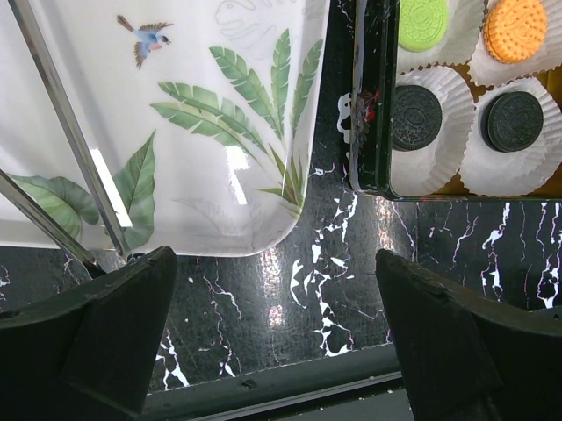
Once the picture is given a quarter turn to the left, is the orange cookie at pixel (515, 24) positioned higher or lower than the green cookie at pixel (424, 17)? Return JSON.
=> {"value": "higher"}
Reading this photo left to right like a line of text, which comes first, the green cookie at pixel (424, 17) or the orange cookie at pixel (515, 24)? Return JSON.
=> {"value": "the green cookie"}
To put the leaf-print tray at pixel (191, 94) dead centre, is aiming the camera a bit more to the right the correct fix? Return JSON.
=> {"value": "no"}
